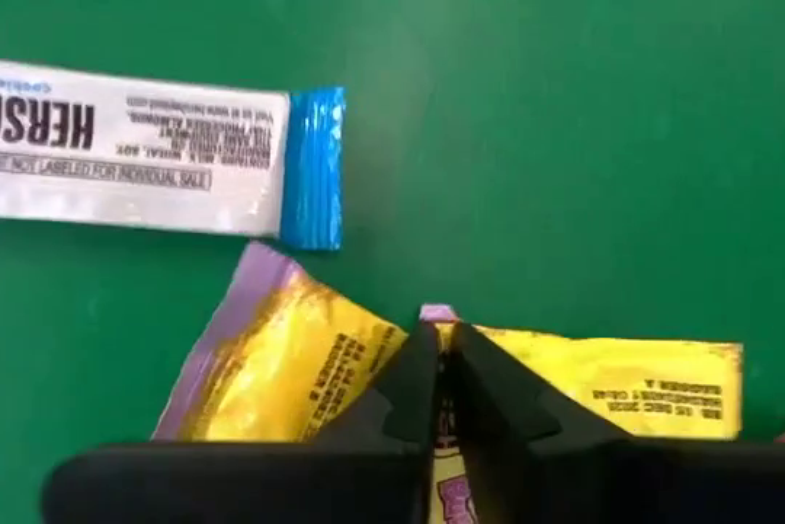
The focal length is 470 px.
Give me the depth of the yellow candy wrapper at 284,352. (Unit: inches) 3.6
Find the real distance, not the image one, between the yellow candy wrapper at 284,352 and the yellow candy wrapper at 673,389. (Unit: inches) 3.3
